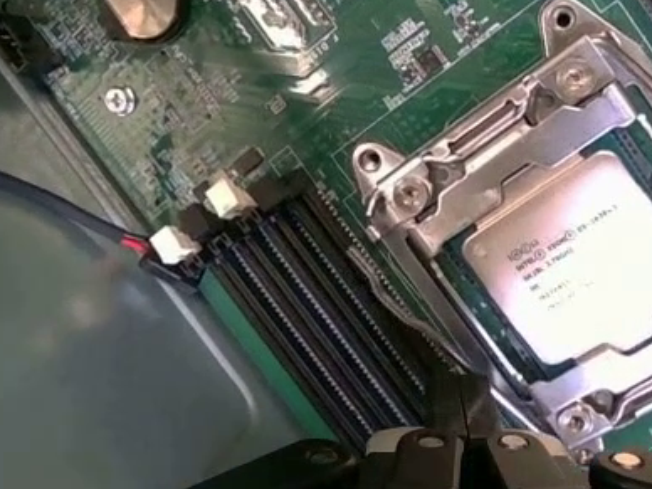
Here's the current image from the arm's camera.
How far does the green motherboard @ [425, 9] sit from the cpu @ [583, 261]?
Just about 6.9 cm.
How far does pixel [447, 15] sit from pixel [390, 335]?
Just about 8.2 cm.
How far does pixel [259, 336] sit from pixel [528, 47]?
Just about 10.4 cm.
How far does pixel [29, 69] sit from pixel [444, 155]?
Just about 11.2 cm.
which one is more distant pixel [390, 335] or the cpu @ [583, 261]
It's pixel [390, 335].
Depth reading at the green motherboard @ [425, 9]?
Roughly 15.1 cm.
